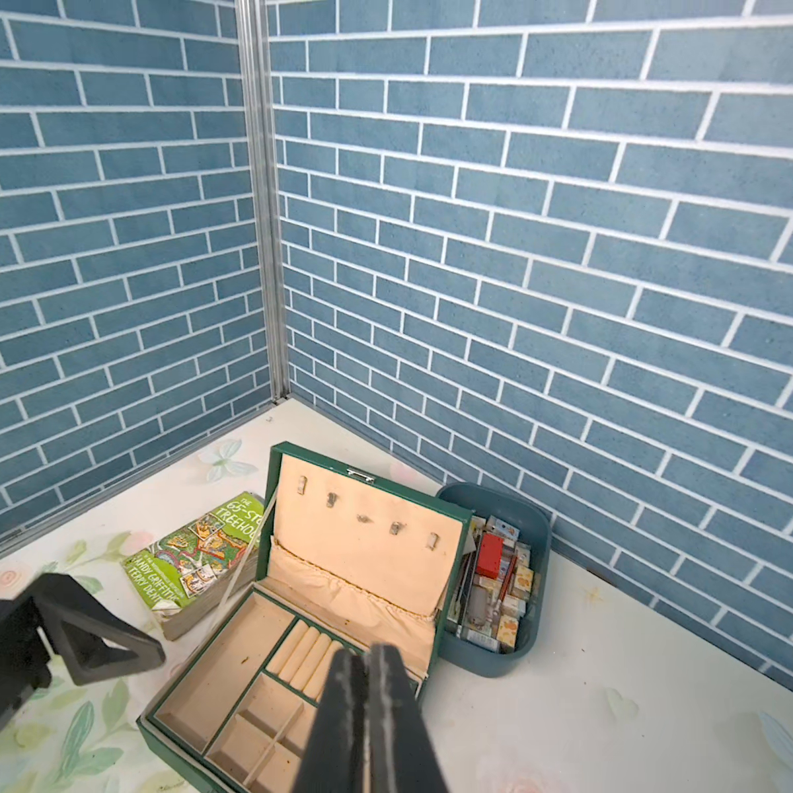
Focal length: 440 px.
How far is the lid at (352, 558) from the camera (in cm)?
51.4
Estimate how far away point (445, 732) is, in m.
0.479
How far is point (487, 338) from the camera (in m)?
0.642
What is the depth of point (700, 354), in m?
0.474
